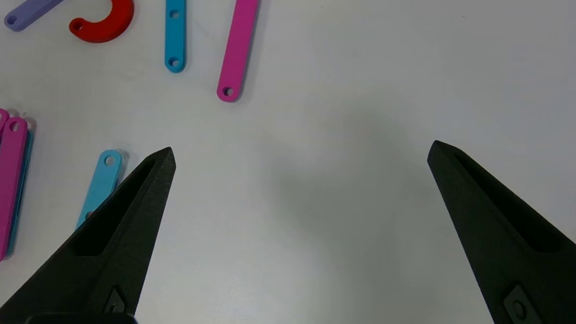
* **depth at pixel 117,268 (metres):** 0.076
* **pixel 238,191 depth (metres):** 0.286
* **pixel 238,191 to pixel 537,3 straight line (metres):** 0.331
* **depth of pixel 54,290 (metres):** 0.065
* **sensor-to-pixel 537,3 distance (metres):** 0.321
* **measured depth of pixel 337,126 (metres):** 0.297
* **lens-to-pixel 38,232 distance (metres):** 0.280
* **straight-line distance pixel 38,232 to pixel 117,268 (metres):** 0.274
